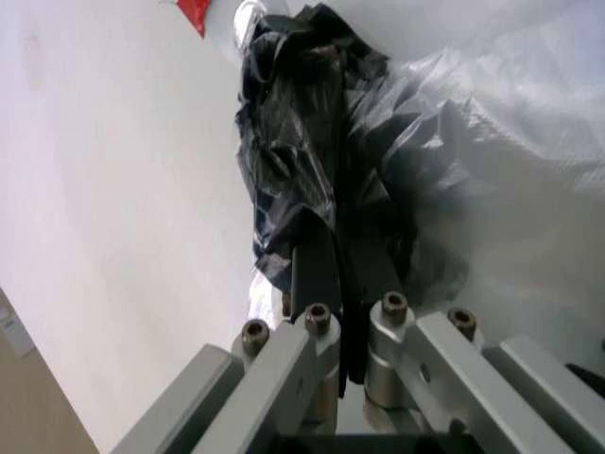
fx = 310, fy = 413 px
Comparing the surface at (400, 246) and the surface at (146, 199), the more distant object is the surface at (146, 199).
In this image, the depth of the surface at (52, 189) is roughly 38.5 centimeters.
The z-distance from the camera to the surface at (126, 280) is 34.7 centimeters.
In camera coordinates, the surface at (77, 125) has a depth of 30.8 centimeters.
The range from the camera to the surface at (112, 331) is 41.2 centimeters.
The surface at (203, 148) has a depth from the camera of 22.1 centimeters.
